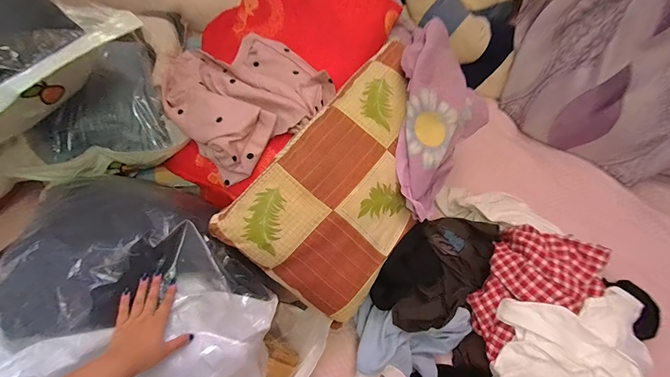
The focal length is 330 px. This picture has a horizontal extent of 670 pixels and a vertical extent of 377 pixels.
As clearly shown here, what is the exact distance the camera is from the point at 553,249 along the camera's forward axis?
2.307ft

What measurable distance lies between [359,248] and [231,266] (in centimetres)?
24.5

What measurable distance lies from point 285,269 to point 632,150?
96.8 cm

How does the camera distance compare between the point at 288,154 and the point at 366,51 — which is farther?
the point at 366,51

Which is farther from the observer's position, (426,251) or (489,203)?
(489,203)

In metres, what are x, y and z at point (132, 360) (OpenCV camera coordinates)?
(-0.279, 0.236, 0.457)

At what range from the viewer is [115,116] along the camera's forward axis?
2.422 ft

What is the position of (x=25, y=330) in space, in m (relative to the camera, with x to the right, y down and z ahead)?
(-0.445, 0.204, 0.477)

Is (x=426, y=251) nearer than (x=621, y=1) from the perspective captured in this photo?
Yes

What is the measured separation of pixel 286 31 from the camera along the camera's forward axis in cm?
81.1

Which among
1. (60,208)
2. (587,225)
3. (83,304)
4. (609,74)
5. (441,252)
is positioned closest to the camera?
(83,304)

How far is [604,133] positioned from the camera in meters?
0.881

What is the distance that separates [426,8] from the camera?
1.032 m

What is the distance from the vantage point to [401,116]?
0.696 metres

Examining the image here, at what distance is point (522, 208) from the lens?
84.1 cm

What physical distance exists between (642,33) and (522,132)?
33.6cm

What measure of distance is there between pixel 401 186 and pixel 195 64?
0.566m

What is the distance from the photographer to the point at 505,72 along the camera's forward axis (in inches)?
40.03

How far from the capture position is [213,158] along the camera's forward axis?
0.698 meters

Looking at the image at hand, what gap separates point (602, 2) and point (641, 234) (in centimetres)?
62.1

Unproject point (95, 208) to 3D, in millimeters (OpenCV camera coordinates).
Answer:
(-428, 37, 592)

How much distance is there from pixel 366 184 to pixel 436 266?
255 millimetres

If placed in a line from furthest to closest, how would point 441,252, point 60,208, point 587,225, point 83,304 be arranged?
point 587,225, point 441,252, point 60,208, point 83,304
